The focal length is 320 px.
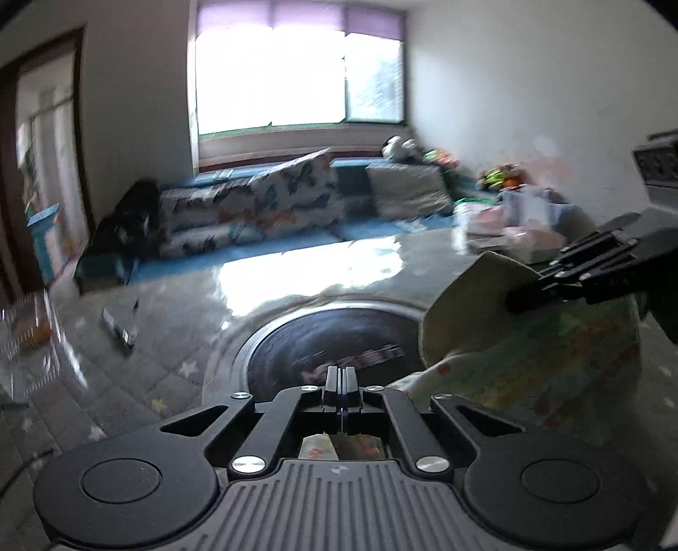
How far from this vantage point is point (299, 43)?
7.175ft

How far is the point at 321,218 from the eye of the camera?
6.327ft

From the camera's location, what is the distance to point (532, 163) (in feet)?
5.796

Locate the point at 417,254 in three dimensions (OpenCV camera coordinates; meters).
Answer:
(0.146, -0.085, 0.599)

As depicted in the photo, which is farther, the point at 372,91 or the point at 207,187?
the point at 372,91

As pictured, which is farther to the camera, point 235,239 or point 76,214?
point 76,214

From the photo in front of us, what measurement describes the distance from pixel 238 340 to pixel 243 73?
2816 mm

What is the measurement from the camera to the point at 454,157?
2.480m

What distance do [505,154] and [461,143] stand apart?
506 millimetres

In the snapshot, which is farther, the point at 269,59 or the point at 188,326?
the point at 269,59

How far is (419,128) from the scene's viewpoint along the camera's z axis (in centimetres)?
278.1

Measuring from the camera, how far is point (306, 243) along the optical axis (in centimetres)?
167.8

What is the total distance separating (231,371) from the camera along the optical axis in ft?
1.037

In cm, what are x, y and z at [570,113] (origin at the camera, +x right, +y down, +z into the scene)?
(142.5, -115.1, 132.2)

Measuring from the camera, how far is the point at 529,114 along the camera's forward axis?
162.0 centimetres

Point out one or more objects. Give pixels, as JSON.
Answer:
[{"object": "window", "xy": [296, 72]}, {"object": "patterned garment", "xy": [530, 377]}]

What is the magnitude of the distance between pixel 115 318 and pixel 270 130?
98.77 inches

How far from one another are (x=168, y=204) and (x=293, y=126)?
144.7 cm
